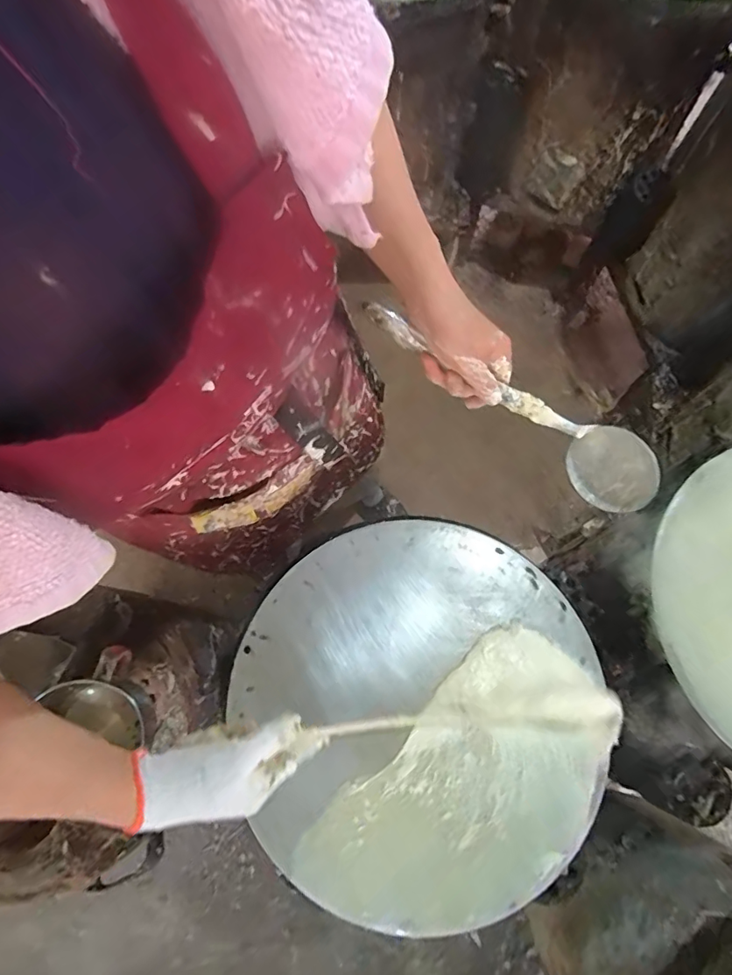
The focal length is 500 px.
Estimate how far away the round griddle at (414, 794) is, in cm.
51.7
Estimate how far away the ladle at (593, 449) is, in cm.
49.5
